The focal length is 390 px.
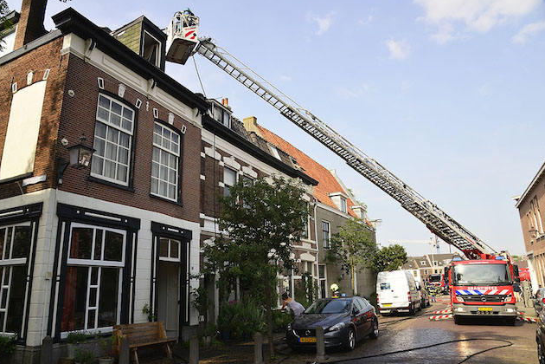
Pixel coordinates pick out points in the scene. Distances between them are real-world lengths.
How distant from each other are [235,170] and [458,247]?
47.7ft

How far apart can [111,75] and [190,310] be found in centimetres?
756

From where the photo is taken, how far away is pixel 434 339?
40.2ft

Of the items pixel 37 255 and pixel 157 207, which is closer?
pixel 37 255

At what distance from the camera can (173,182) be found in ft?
42.4

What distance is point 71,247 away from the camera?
355 inches

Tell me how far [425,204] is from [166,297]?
15785 mm

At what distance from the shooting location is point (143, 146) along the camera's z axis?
11.6 meters

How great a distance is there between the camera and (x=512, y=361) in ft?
28.7

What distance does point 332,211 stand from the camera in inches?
1058

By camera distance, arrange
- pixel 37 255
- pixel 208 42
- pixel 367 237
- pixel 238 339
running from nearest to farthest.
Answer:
pixel 37 255 < pixel 238 339 < pixel 208 42 < pixel 367 237

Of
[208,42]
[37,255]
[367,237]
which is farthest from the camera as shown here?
[367,237]

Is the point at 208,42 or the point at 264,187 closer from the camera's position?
the point at 264,187

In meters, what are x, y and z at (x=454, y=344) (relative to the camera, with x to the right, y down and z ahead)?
(5.26, 4.68, 11.17)

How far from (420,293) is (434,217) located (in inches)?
298

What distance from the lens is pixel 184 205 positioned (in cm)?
1303

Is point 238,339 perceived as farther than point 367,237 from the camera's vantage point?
No

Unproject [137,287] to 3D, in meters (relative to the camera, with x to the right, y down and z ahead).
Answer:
(-3.71, 2.88, 10.55)

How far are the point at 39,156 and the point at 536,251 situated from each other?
31.6 meters

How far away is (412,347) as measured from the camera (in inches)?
433

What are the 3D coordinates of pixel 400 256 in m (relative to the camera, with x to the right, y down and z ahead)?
(10.87, 6.33, 32.71)

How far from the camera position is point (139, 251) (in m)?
10.8

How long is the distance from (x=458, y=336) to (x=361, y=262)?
12.7 meters
